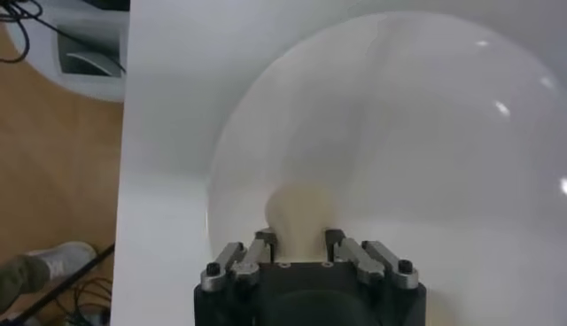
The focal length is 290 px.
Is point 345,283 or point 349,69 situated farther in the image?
point 349,69

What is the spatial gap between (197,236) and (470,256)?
23.3 centimetres

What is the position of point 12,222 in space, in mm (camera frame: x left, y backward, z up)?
(993, -1057, -204)

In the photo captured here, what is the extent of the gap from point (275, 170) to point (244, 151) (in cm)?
2.9

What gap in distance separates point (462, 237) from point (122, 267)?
0.29m

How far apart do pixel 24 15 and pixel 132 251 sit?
2.483ft

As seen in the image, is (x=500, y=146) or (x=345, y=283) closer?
(x=345, y=283)

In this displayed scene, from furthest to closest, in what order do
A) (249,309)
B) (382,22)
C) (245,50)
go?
1. (245,50)
2. (382,22)
3. (249,309)

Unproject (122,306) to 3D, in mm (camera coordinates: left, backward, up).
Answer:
(148, -263, -126)

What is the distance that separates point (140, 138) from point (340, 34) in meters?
0.19

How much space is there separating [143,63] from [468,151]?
0.931 feet

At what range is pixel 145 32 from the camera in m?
0.25

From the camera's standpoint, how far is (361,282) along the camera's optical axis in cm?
14.9

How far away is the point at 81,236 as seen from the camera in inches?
41.28

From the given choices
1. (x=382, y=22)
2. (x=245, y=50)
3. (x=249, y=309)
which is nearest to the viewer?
(x=249, y=309)

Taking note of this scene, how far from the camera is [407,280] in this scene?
0.14 m

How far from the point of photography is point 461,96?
0.23 meters

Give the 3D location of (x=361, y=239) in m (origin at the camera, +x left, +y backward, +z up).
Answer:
(-0.063, -0.249, -0.062)

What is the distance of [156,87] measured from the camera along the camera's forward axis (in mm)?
255

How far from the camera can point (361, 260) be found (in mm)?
162

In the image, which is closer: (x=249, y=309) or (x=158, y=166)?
(x=249, y=309)

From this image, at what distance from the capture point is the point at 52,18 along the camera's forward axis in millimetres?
746

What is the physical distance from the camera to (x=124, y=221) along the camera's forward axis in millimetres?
259
